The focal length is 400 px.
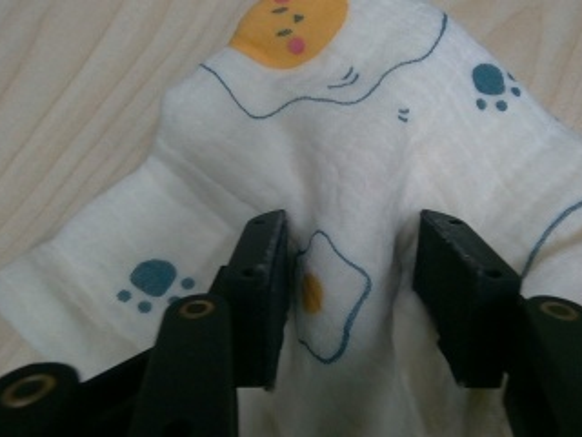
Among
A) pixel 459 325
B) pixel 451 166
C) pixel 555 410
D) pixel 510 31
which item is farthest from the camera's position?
pixel 510 31

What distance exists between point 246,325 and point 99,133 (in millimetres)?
91

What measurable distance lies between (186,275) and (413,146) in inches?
2.53

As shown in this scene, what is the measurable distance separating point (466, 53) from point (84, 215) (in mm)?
107

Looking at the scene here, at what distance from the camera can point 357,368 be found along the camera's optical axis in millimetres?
85

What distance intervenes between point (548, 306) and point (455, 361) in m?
0.019

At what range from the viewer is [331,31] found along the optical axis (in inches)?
4.14

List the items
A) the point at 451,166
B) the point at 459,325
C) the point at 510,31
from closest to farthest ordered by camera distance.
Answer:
the point at 459,325, the point at 451,166, the point at 510,31

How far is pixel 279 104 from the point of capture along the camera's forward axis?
102mm

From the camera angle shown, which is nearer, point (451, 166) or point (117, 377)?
point (117, 377)

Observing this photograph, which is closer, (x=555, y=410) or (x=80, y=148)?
(x=555, y=410)

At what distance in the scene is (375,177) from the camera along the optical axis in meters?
0.091

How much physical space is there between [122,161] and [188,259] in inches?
1.86

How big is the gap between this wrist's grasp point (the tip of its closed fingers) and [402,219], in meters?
0.021

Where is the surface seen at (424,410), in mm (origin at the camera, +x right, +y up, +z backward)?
(30, -43, -86)

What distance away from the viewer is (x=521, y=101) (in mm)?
98

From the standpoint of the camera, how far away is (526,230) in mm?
91

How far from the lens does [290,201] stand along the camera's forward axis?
0.097m

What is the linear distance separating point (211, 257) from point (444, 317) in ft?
0.183

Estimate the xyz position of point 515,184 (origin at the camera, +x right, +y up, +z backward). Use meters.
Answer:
(0.056, 0.008, -0.095)

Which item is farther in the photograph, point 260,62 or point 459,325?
point 260,62

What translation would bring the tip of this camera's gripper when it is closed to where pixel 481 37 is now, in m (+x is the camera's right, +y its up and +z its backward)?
(0.045, 0.067, -0.013)

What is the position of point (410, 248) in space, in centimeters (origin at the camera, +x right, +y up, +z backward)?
(2.9, -0.7, -9.5)

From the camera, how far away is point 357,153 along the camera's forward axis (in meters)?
0.092

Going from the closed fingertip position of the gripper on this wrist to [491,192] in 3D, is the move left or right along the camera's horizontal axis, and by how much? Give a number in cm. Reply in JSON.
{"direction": "right", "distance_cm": 3.3}

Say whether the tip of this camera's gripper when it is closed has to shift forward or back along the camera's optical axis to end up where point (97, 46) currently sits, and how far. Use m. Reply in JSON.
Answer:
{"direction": "forward", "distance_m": 0.022}

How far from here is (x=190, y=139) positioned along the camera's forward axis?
103 mm
